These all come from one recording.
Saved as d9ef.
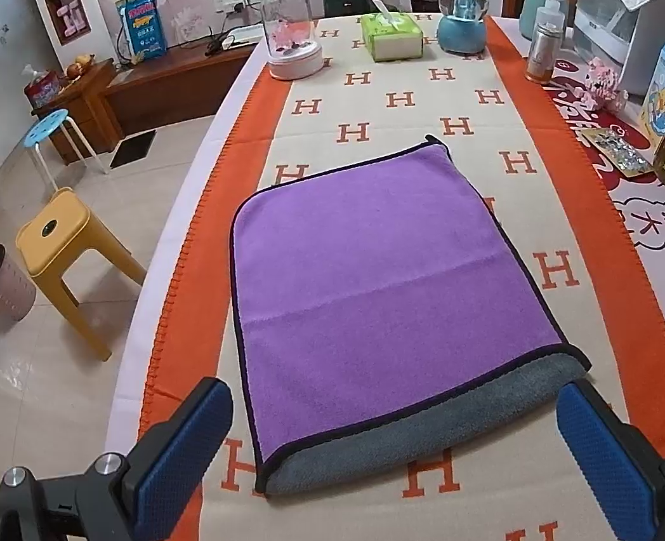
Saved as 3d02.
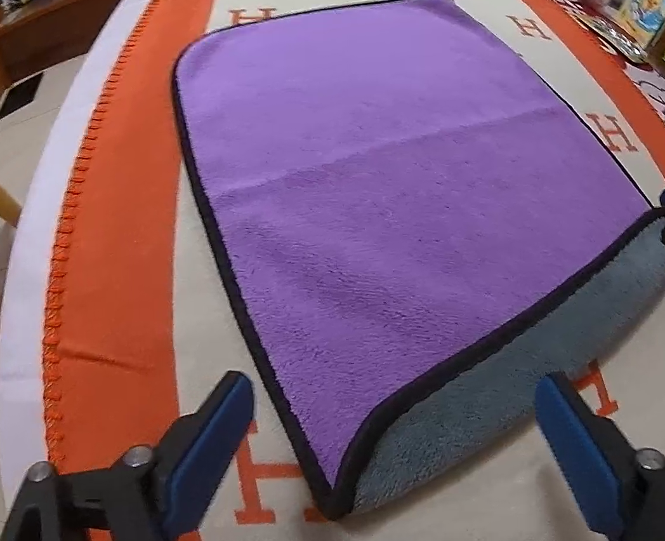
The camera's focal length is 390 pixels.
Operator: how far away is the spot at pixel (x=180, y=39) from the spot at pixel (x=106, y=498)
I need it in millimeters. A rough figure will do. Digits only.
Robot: 342
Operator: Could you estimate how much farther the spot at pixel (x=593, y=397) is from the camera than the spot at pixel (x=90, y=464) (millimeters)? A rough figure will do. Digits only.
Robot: 22
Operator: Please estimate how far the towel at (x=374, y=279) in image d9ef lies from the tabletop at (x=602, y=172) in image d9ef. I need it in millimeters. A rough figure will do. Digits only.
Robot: 366
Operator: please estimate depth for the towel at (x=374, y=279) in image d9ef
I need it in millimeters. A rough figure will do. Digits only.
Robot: 381
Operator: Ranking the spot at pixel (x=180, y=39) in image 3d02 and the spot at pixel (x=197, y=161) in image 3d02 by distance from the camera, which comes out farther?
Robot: spot at pixel (x=180, y=39) in image 3d02
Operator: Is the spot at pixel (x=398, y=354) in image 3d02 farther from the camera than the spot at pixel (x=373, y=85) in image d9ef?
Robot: no
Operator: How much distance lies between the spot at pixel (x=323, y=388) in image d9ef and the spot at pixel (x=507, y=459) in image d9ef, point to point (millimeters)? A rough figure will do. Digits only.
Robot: 166
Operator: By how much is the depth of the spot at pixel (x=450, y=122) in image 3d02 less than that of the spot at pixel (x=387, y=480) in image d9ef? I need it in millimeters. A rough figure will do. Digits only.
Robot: 37
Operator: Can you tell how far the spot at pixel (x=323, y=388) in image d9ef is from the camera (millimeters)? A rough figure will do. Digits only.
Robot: 324
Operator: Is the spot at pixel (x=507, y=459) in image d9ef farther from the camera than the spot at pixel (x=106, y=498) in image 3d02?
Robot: yes
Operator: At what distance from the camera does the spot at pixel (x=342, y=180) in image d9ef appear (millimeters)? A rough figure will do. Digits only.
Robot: 469
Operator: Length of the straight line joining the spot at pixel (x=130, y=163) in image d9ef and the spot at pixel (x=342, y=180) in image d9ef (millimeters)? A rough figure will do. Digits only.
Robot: 1986
